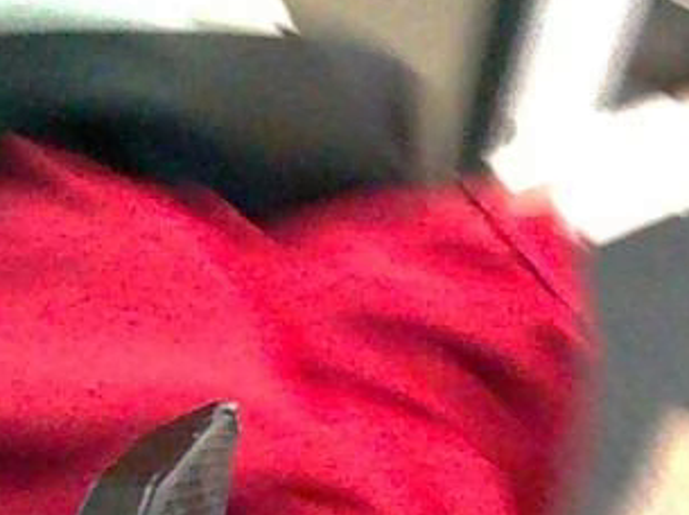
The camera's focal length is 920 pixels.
> Distance between pixel <163, 114> and pixel <387, 143> please
I need it in inches. Return JSON.
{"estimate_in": 2}
> Distance between pixel <513, 258> and pixel <141, 91> please
I need it in inches. Return JSON.
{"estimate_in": 4}
> Distance between pixel <292, 254> and pixel <504, 263> please
I need it in inches. Return JSON.
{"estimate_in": 2}
> Where along the depth axis is pixel <256, 227>, counting from the camera (inches)? Return JSON.
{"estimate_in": 8}
> Where along the depth axis is pixel <513, 258>, counting from the camera (inches)? Return JSON.
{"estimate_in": 7}
> Compute the depth of pixel <141, 91> in camera coordinates. I need it in inches. Return JSON.
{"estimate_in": 8}
